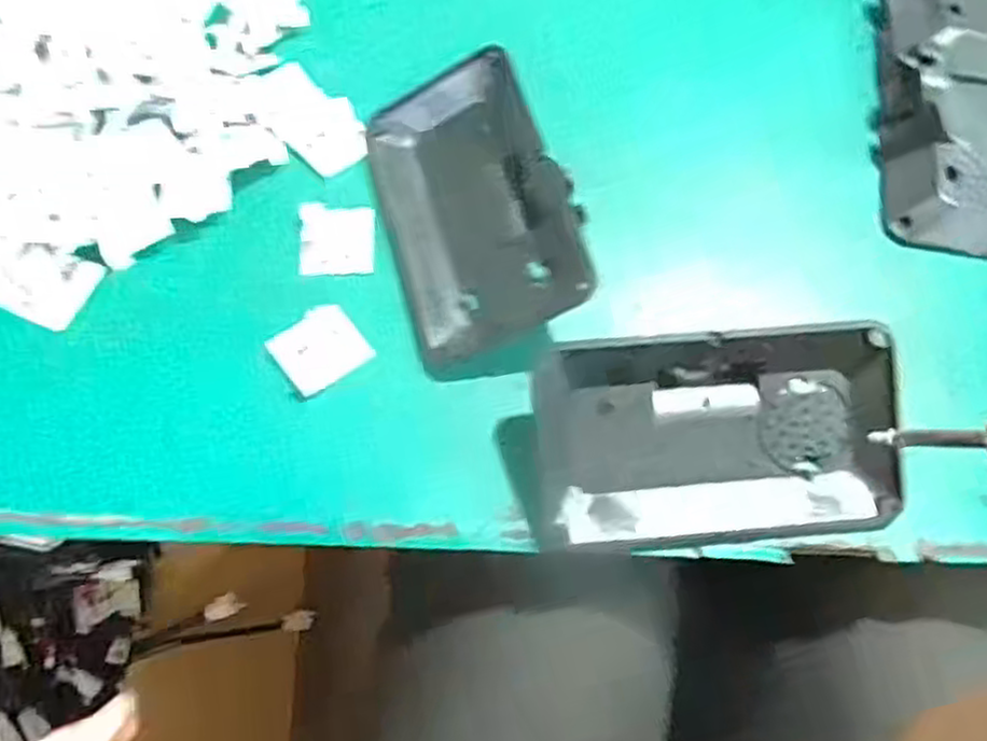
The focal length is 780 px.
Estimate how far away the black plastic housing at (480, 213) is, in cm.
38.3
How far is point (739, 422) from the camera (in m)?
0.326
